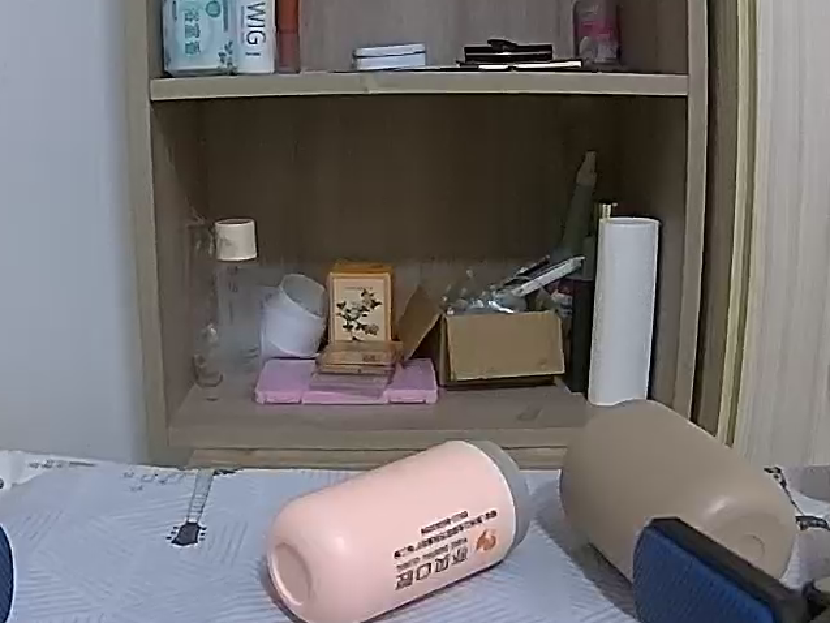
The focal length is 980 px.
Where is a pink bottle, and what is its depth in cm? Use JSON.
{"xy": [353, 550], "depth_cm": 38.5}
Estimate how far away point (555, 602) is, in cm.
41.8
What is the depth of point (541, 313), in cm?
95.0
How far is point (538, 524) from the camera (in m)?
0.492
